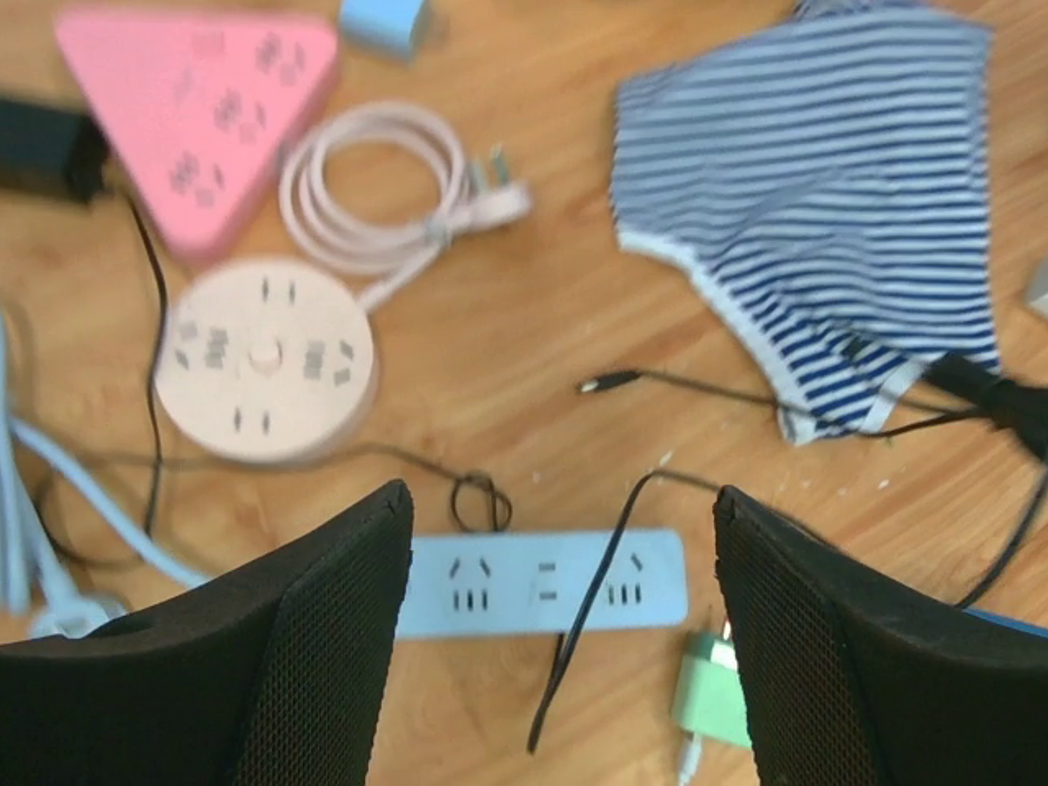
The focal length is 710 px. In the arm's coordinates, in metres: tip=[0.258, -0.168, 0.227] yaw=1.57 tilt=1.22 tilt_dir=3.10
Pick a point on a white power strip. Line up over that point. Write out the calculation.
White power strip: pixel (498, 585)
Spot straight below the gripper: (508, 576)
Gap right in the picture ≈ -0.004 m
Gap up in the picture ≈ -0.004 m
Picture right, in the arm's axes = (cos(yaw), sin(yaw)) = (cos(1.57), sin(1.57)) = (0.001, 1.000)
Picture up, in the arm's axes = (-sin(yaw), cos(yaw)) = (-1.000, 0.001)
Move = gap right × picture right + gap up × picture up = -0.004 × (0.001, 1.000) + (-0.004) × (-1.000, 0.001) = (0.004, -0.004) m
Goal = tip + move = (0.258, -0.168) + (0.004, -0.004) = (0.262, -0.172) m
Length of the move = √(0.004² + (-0.004)²) = 0.006 m
Already lined up (within 0.02 m)? 0.006 < 0.02, so yes
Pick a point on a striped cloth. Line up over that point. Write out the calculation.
Striped cloth: pixel (801, 162)
Spot straight below the gripper: (508, 576)
Gap right in the picture ≈ 0.163 m
Gap up in the picture ≈ 0.247 m
Picture right, in the arm's axes = (cos(yaw), sin(yaw)) = (cos(1.57), sin(1.57)) = (0.001, 1.000)
Picture up, in the arm's axes = (-sin(yaw), cos(yaw)) = (-1.000, 0.001)
Move = gap right × picture right + gap up × picture up = 0.163 × (0.001, 1.000) + 0.247 × (-1.000, 0.001) = (-0.247, 0.163) m
Goal = tip + move = (0.258, -0.168) + (-0.247, 0.163) = (0.011, -0.005) m
Length of the move = √((-0.247)² + 0.163²) = 0.296 m
Already lined up (within 0.02 m)? 0.296 ≥ 0.02, so no
